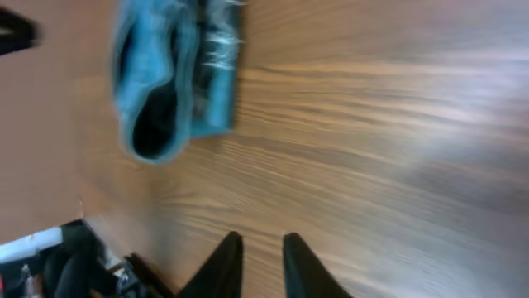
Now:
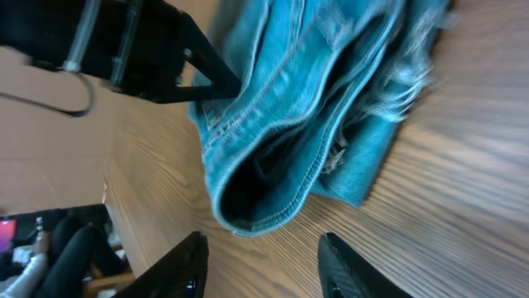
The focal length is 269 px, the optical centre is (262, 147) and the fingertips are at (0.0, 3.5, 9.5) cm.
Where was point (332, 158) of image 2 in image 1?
[203, 103]
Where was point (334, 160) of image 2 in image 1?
[205, 103]
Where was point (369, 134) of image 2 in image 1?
[216, 81]
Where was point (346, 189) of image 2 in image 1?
[218, 120]
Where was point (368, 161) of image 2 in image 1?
[221, 98]
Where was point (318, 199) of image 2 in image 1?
[211, 137]
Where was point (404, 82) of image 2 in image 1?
[225, 42]
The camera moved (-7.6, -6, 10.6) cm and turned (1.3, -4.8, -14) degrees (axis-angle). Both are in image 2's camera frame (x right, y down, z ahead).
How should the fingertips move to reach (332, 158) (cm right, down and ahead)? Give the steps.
Match in image 1: (203, 103)
Lens distortion: small
Corrected for the turn = (203, 103) rotated by (-1.3, 4.8, 14) degrees = (238, 100)
Disparity in x = 238 - 332 = -94 px
Pixels from centre = 238 - 262 = -24 px
Depth = (focal length * move right - pixels from centre * move ahead) / disparity = (269 * (-7.6) - (-24) * 10.6) / (-94) = (-2044.4 - (-254.4)) / (-94) = -1790 / (-94) = 19.0 cm
Right of the camera = (x - centre x) * depth / focal length = (332 - 262) * 19.0 / 269 = 4.9 cm
Down from the camera = (y - centre y) * depth / focal length = (158 - 147) * 19.0 / 269 = 0.8 cm
Offset = (right, down, depth) - fingertips = (4.9, 0.8, 19.0) - (0.0, 3.5, 9.5) = (4.9, -2.7, 9.5) cm
If I closed now, would that point be between the fingertips? no
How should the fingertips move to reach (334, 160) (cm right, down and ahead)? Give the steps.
Match in image 1: (205, 103)
Lens distortion: small
Corrected for the turn = (205, 103) rotated by (-1.3, 4.8, 14) degrees = (239, 100)
Disparity in x = 239 - 334 = -95 px
Pixels from centre = 239 - 262 = -23 px
Depth = (focal length * move right - pixels from centre * move ahead) / disparity = (269 * (-7.6) - (-23) * 10.6) / (-95) = (-2044.4 - (-243.8)) / (-95) = -1800.6 / (-95) = 19.0 cm
Right of the camera = (x - centre x) * depth / focal length = (334 - 262) * 19.0 / 269 = 5.1 cm
Down from the camera = (y - centre y) * depth / focal length = (160 - 147) * 19.0 / 269 = 0.9 cm
Offset = (right, down, depth) - fingertips = (5.1, 0.9, 19.0) - (0.0, 3.5, 9.5) = (5.1, -2.6, 9.5) cm
If I closed now, would that point be between the fingertips? no
